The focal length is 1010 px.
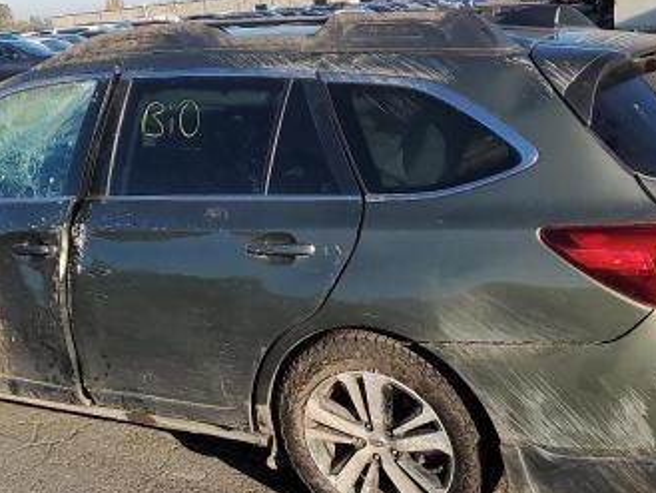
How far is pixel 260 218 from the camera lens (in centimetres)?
341

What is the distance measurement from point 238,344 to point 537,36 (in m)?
1.50

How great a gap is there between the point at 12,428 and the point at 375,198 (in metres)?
2.31

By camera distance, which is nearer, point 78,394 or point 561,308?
point 561,308

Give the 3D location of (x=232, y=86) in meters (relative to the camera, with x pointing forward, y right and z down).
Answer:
(3.62, -0.34, -0.57)

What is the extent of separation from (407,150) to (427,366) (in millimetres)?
695

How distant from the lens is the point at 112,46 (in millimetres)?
4045

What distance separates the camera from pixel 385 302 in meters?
3.17

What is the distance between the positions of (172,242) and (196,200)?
17cm

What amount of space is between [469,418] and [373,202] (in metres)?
0.75

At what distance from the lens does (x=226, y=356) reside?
3529mm

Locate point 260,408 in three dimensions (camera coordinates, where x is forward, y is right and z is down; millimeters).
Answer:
(3570, -240, 572)

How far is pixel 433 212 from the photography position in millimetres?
3155

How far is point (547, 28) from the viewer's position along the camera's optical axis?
12.7ft

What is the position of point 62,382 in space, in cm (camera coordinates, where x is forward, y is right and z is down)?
(395, -104, 53)

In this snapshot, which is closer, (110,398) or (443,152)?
(443,152)

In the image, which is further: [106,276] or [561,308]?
[106,276]

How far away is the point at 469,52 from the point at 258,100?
0.75m

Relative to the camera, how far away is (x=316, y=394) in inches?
134

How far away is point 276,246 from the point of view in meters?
3.35

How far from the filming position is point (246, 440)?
12.2 ft
